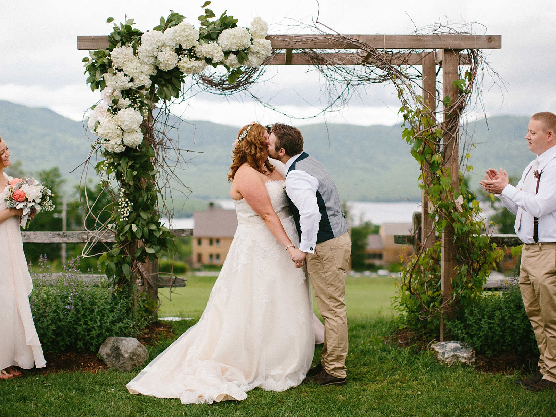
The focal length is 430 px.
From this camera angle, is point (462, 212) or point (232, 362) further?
point (462, 212)

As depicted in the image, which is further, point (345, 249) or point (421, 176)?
point (421, 176)

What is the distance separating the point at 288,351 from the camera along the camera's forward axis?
11.7 ft

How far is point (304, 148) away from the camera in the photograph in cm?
374

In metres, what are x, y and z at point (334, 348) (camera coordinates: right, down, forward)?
(0.47, 1.18, 3.61)

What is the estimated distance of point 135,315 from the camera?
448 cm

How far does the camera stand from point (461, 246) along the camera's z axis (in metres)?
4.23

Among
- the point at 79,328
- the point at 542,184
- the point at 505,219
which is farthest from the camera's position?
the point at 505,219

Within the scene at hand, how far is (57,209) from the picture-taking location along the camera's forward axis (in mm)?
51397

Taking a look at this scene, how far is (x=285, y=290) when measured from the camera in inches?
142

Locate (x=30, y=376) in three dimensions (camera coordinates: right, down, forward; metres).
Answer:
(-2.17, 1.47, 3.70)

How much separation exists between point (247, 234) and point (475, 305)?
2450mm

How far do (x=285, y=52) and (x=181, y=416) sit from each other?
3.51 m

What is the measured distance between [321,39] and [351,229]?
67.3 m

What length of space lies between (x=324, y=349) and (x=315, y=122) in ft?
8.82

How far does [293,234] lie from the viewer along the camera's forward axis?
3.67 metres

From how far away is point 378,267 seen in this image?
232 feet

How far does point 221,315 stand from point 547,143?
296cm

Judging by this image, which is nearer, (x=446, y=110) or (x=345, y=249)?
(x=345, y=249)

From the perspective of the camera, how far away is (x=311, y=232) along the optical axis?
331cm

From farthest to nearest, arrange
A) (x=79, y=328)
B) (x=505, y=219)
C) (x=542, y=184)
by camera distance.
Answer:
(x=505, y=219) > (x=79, y=328) > (x=542, y=184)

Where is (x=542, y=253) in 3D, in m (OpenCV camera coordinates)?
(2.05, 0.35, 3.34)

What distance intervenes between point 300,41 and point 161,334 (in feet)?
11.8
